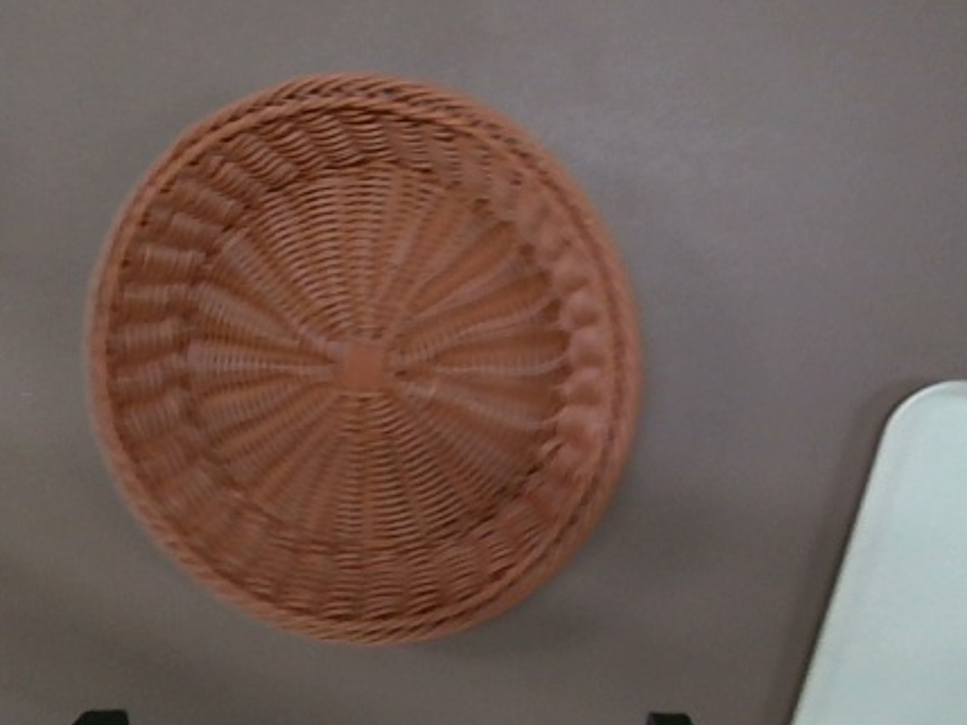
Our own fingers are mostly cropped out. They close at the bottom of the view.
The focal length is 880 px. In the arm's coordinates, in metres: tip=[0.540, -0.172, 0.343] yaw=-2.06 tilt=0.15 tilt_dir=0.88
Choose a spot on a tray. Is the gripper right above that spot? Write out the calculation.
Tray: at (952, 635)
Going straight down, the gripper lands at: (521, 457)
Error right in the picture ≈ 0.237 m
Error up in the picture ≈ -0.100 m
Picture right, in the arm's axes = (cos(yaw), sin(yaw)) = (cos(-2.06), sin(-2.06)) = (-0.470, -0.883)
Picture up, in the arm's axes = (-sin(yaw), cos(yaw)) = (0.883, -0.470)
Move = error right × picture right + error up × picture up = 0.237 × (-0.470, -0.883) + (-0.100) × (0.883, -0.470) = (-0.200, -0.162) m
New position = tip + move = (0.540, -0.172) + (-0.200, -0.162) = (0.340, -0.334) m
Distance to move = √((-0.200)² + (-0.162)²) = 0.257 m
Lined up (within 0.02 m)? 0.257 ≥ 0.02, so no
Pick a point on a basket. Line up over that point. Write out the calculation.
Basket: at (362, 355)
Going straight down, the gripper lands at: (521, 457)
Error right in the picture ≈ -0.089 m
Error up in the picture ≈ 0.056 m
Picture right, in the arm's axes = (cos(yaw), sin(yaw)) = (cos(-2.06), sin(-2.06)) = (-0.470, -0.883)
Picture up, in the arm's axes = (-sin(yaw), cos(yaw)) = (0.883, -0.470)
Move = error right × picture right + error up × picture up = -0.089 × (-0.470, -0.883) + 0.056 × (0.883, -0.470) = (0.091, 0.052) m
New position = tip + move = (0.540, -0.172) + (0.091, 0.052) = (0.631, -0.120) m
Distance to move = √(0.091² + 0.052²) = 0.105 m
Lined up to begin with (within 0.02 m)? 0.105 ≥ 0.02, so no
